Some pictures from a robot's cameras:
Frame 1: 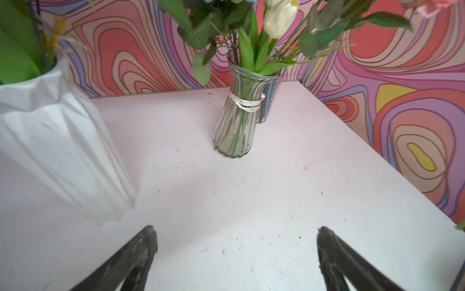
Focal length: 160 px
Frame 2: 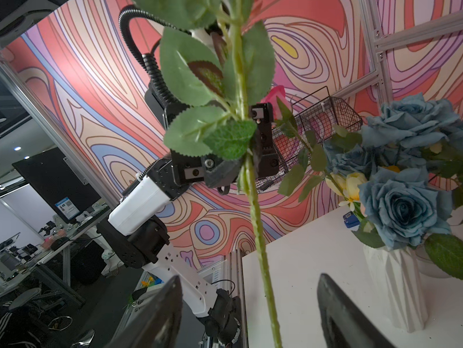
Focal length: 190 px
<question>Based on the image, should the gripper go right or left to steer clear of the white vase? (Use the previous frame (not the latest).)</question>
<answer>right</answer>
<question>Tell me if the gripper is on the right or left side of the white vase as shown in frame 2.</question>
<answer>left</answer>
